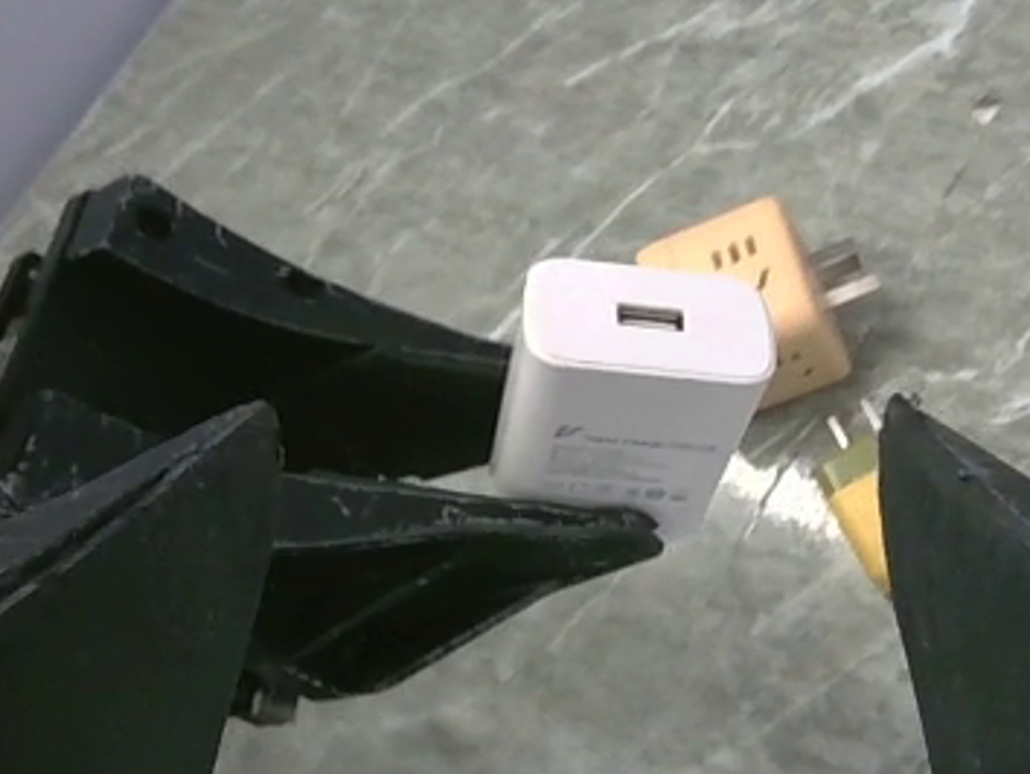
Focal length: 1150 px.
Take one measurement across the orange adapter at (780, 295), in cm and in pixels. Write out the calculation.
Physical size ≈ 7.4 cm
Edge pixels: (713, 216), (847, 373)
Apparent size = sqrt((847 - 713)^2 + (373 - 216)^2) = 206 px
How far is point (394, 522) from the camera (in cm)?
21.6
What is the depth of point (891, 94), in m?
0.47
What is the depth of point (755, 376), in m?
0.20
